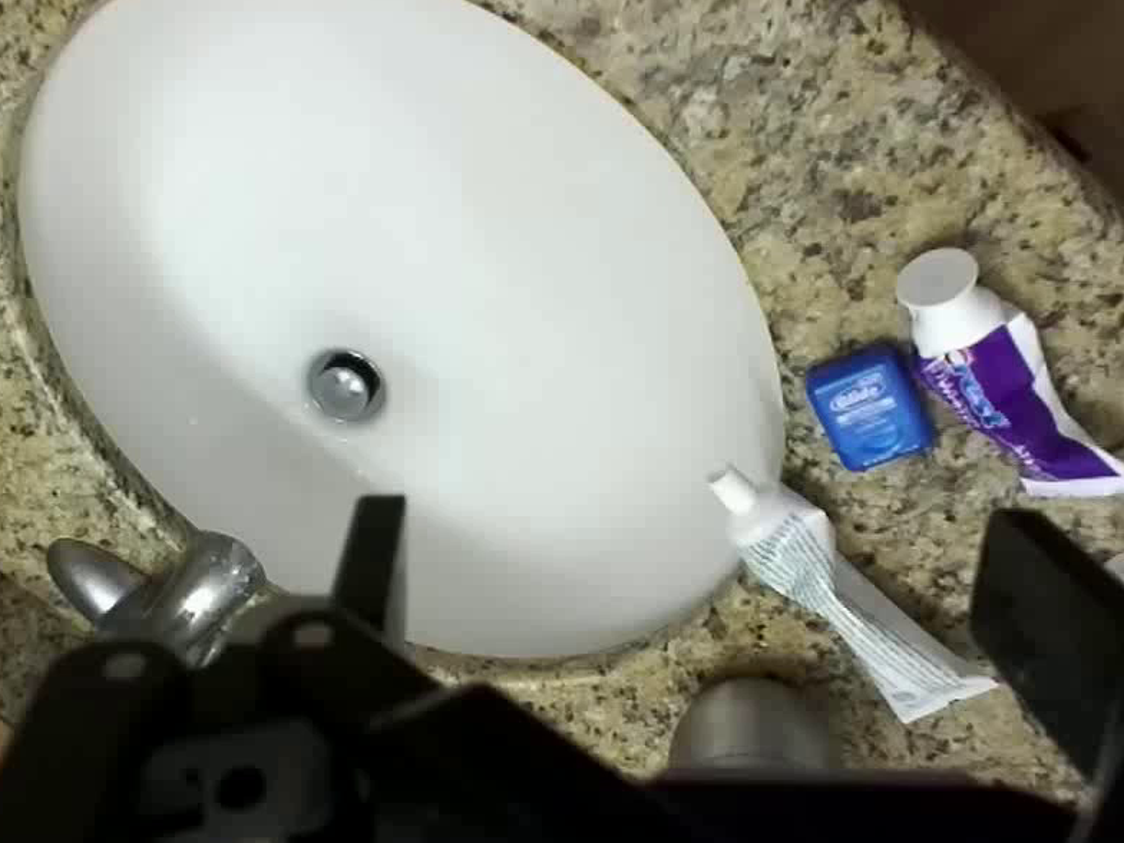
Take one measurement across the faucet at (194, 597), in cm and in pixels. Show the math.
True size ≈ 12.6 cm
Opposite edges: (73, 606), (283, 592)
Apparent size = √((283 − 73)² + (606 − 592)²) = 210 px
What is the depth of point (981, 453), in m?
0.495
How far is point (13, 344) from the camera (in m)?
0.573
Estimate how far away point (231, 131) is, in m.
0.502
